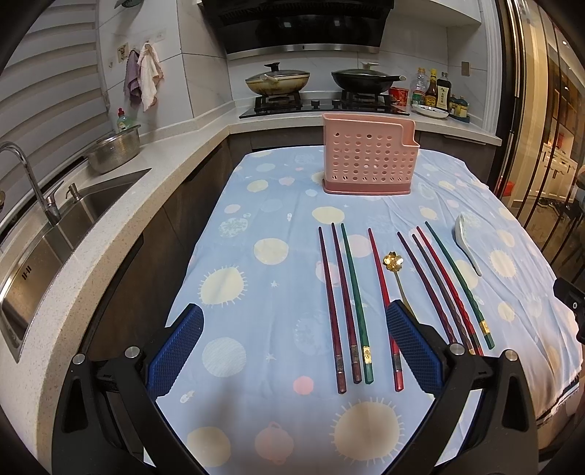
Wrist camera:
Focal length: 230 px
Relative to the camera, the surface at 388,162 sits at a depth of 15 inches.
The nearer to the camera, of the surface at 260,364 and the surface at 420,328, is the surface at 420,328.
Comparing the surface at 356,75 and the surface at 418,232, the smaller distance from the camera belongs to the surface at 418,232.
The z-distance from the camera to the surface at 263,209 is 16 inches.
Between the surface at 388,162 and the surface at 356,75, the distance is 29 inches.
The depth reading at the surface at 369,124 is 13 inches.
